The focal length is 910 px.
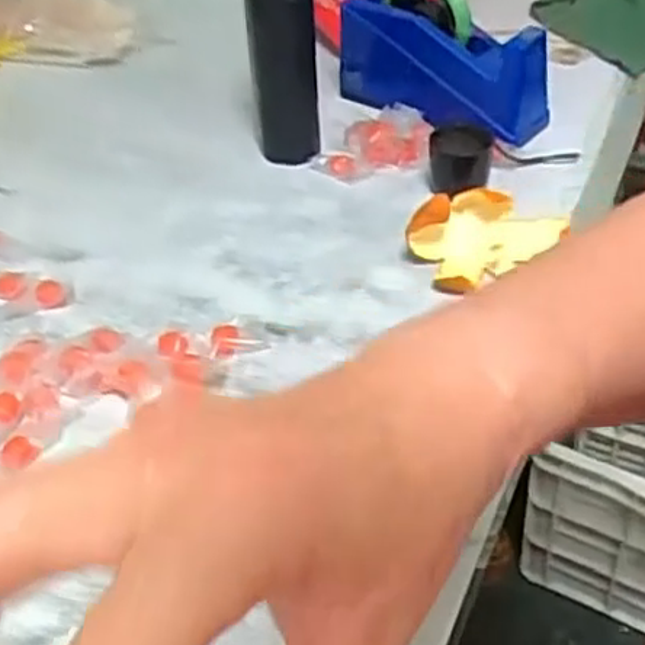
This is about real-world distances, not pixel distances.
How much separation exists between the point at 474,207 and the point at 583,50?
0.336 m

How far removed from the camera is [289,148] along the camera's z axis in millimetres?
827

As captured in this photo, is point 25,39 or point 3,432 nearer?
point 3,432

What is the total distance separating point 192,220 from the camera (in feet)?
2.530

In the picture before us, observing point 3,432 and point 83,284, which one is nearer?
point 3,432

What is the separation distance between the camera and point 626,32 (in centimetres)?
98.2

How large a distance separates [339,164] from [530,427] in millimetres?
582

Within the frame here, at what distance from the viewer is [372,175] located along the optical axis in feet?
2.592

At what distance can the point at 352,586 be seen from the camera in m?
0.194

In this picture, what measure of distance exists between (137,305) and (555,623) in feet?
2.527

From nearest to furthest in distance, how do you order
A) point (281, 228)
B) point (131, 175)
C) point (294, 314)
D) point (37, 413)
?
point (37, 413) < point (294, 314) < point (281, 228) < point (131, 175)

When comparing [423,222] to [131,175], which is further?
[131,175]

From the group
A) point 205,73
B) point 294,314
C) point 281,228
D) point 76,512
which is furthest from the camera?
point 205,73

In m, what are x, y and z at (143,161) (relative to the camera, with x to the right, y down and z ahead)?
(-0.163, -0.147, 0.844)

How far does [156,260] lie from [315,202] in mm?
144

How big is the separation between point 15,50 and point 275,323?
0.589m

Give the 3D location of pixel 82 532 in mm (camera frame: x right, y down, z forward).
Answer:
(-48, 42, 186)

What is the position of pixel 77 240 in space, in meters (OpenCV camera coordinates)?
(-0.195, -0.066, 0.742)

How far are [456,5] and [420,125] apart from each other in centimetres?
11.2

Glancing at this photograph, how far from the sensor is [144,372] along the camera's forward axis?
1.935ft

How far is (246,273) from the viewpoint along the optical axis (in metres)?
0.704

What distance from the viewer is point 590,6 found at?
989 mm

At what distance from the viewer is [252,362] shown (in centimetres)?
62.0
